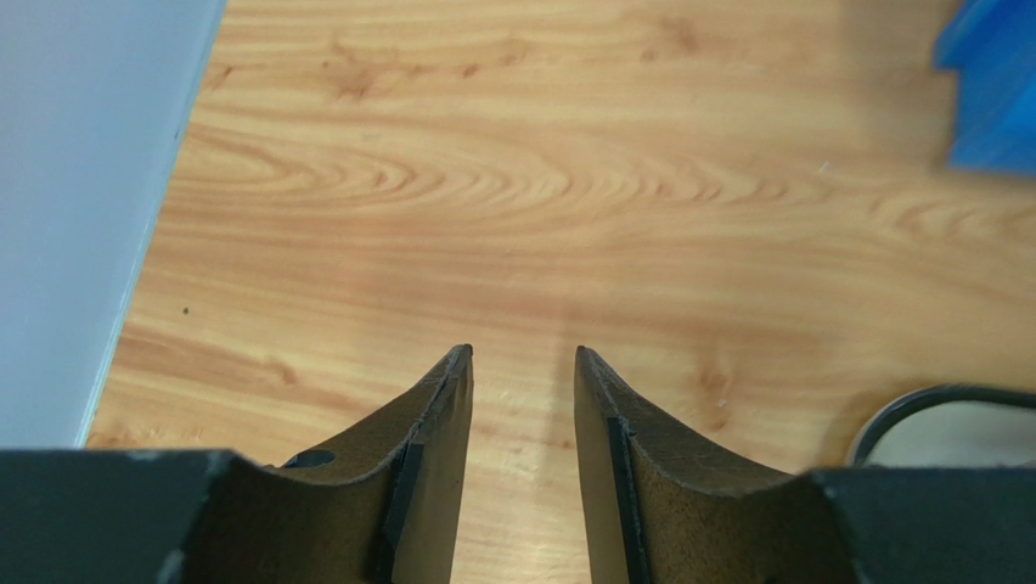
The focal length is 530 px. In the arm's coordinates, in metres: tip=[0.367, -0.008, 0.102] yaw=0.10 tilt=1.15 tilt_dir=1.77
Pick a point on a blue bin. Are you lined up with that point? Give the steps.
Blue bin: pixel (987, 41)
Going straight down, the gripper lands at: (567, 390)
Error right in the picture ≈ 0.179 m
Error up in the picture ≈ 0.139 m
Picture right, in the arm's axes = (cos(yaw), sin(yaw)) = (cos(0.10), sin(0.10)) = (0.995, 0.100)
Picture up, in the arm's axes = (-sin(yaw), cos(yaw)) = (-0.100, 0.995)
Move = error right × picture right + error up × picture up = 0.179 × (0.995, 0.100) + 0.139 × (-0.100, 0.995) = (0.164, 0.156) m
Goal = tip + move = (0.367, -0.008) + (0.164, 0.156) = (0.531, 0.148) m
Distance to move = √(0.164² + 0.156²) = 0.226 m
Lined up (within 0.02 m)? 0.226 ≥ 0.02, so no
